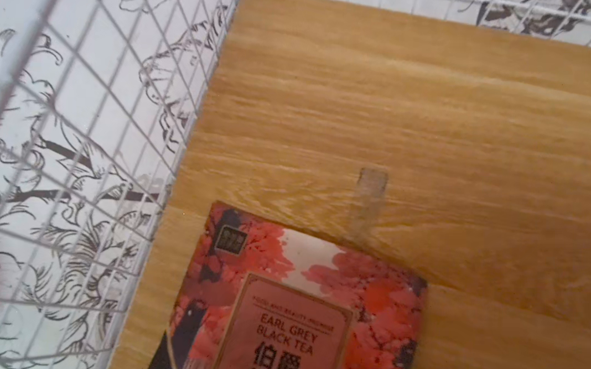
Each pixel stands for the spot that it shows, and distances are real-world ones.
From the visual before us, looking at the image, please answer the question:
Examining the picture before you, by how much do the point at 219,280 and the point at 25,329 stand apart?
0.278 feet

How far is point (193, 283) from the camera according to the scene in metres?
0.124

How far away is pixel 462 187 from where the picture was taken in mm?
135

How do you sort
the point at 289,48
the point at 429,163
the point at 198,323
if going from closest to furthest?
the point at 198,323
the point at 429,163
the point at 289,48

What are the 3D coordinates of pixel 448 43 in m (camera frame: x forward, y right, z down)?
(0.159, 0.060, -0.051)

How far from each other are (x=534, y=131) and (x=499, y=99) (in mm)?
17

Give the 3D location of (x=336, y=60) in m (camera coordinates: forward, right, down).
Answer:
(0.157, 0.016, -0.045)

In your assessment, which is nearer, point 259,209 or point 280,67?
point 259,209

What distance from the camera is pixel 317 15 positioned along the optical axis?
0.543 feet

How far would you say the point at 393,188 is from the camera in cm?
13.5

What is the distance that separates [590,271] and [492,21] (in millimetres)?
104

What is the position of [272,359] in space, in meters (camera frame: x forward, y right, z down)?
(0.112, -0.007, 0.052)

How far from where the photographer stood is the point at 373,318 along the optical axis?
0.378ft

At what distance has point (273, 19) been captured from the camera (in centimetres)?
16.5

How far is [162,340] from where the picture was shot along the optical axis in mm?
117

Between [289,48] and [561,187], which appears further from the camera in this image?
[289,48]

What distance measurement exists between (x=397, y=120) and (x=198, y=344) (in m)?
0.103

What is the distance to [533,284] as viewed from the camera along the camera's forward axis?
0.121 metres

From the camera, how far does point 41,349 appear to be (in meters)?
0.134

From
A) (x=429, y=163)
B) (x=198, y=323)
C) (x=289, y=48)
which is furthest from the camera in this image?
(x=289, y=48)

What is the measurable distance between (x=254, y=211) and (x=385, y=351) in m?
0.062

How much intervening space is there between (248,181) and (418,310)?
0.072 metres
